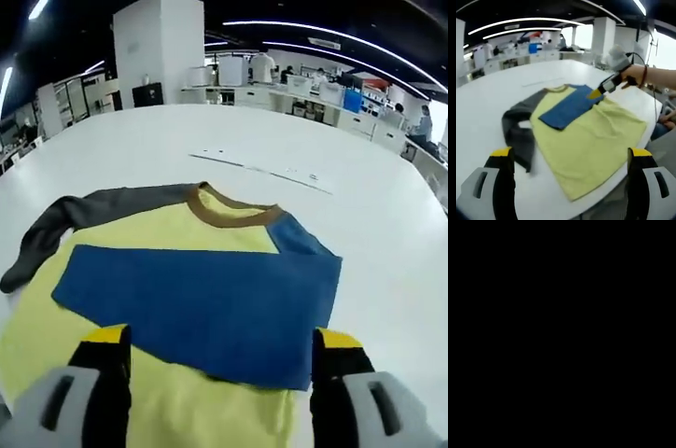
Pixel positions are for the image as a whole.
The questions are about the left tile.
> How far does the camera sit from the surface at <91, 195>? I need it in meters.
It's roughly 0.292 m from the lens.
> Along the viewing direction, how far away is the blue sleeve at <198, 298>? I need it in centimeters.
Maybe 16.9 cm.
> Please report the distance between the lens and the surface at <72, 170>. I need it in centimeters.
41.4 cm or so.
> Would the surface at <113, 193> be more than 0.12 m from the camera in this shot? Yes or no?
yes
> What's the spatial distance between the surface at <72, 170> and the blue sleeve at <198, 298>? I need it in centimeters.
Looks like 51.9 cm.
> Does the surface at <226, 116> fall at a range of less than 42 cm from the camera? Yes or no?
no
